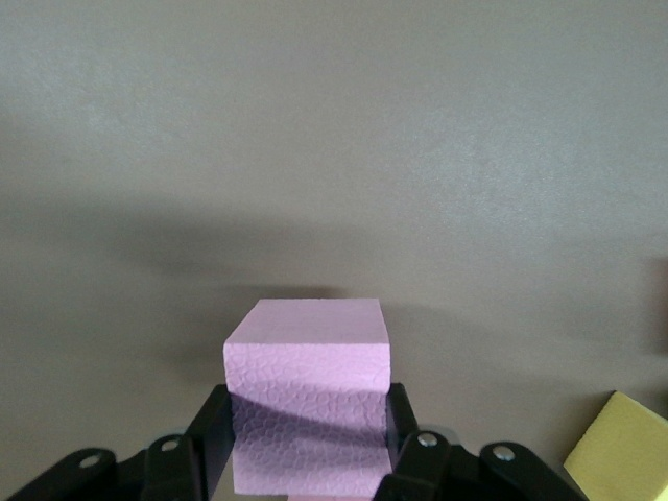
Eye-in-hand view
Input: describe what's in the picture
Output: A black two-finger gripper has a pink foam block between its fingers over a plain grey surface, with a yellow block partly in view at the lower right.
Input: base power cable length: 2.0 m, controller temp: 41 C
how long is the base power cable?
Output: 2.0 m
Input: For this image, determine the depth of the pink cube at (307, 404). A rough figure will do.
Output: The pink cube at (307, 404) is at a depth of 145 mm.
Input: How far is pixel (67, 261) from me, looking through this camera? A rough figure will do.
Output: Pixel (67, 261) has a depth from the camera of 254 mm.
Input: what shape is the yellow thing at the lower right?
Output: Block, roughly a cube
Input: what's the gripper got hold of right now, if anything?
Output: A pink foam block
